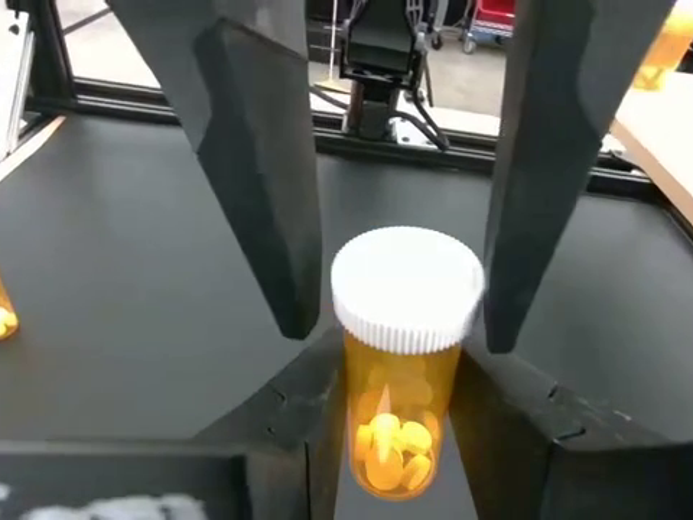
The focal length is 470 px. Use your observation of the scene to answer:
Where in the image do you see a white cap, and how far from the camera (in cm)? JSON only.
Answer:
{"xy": [407, 291], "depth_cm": 7.9}

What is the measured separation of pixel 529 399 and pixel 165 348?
0.935 ft

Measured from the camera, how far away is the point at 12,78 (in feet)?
1.503

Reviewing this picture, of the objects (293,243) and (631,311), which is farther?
(631,311)

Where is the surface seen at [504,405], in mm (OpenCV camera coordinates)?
(24, 22, 70)

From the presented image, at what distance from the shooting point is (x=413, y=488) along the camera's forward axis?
0.106 m

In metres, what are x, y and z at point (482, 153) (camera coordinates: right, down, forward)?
(0.161, -0.126, 0.552)

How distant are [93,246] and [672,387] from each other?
0.459 m

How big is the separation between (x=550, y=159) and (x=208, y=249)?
0.353 meters

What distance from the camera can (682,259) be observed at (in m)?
0.476

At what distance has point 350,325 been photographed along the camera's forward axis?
0.261 ft

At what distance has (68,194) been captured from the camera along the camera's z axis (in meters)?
0.417

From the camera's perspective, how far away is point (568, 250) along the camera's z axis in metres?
0.459

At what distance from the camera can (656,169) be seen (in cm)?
28.8

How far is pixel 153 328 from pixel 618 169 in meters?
0.564

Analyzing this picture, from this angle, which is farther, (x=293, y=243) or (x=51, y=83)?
(x=51, y=83)

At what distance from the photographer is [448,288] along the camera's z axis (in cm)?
8.0

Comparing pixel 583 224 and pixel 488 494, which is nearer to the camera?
pixel 488 494
